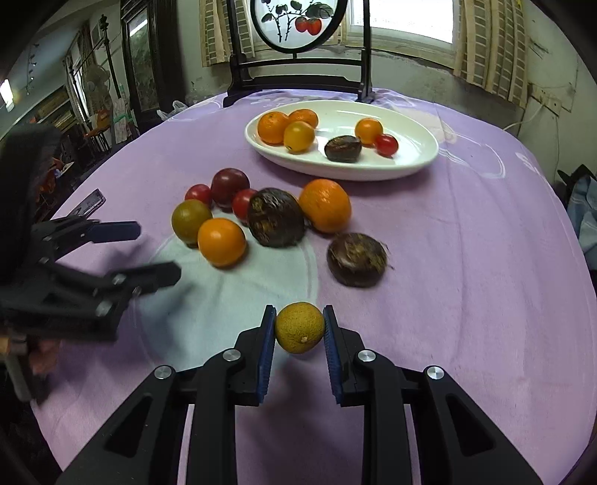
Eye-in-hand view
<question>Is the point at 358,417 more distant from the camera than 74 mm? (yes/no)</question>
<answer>Yes</answer>
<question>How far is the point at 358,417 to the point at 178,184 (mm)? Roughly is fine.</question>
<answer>306 mm</answer>
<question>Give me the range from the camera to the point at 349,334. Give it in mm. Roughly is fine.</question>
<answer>93 mm</answer>
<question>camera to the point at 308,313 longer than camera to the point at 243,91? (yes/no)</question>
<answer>No</answer>
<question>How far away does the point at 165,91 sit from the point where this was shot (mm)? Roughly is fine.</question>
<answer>1070 mm</answer>
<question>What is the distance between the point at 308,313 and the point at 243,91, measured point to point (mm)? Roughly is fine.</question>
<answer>648 mm</answer>
